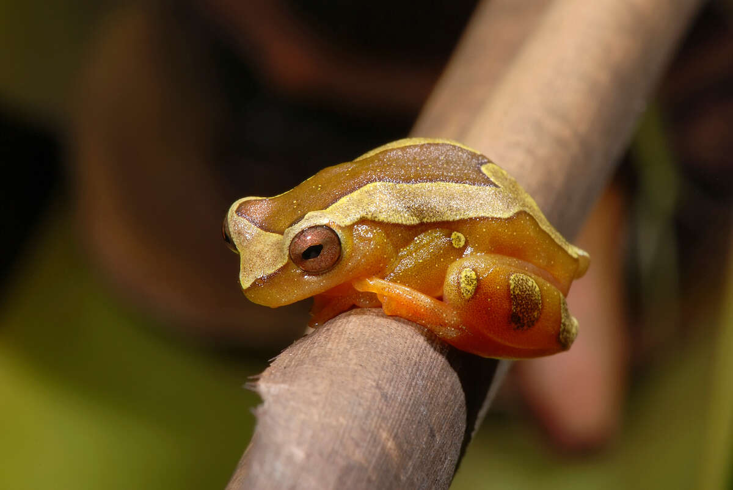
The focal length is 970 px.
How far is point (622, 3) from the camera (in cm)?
8.6
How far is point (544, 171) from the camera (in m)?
0.07
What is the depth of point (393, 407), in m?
0.05
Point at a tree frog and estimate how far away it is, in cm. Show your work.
Position in the image: (416, 249)
Edges: (228, 214), (580, 275)
Size in pixels = √((580 - 228)² + (275 - 214)²) = 357 px
Real size ≈ 2.5 cm
Distance = focal length × real size / size in pixels = 970 × 2.5 / 357 = 6.8 cm
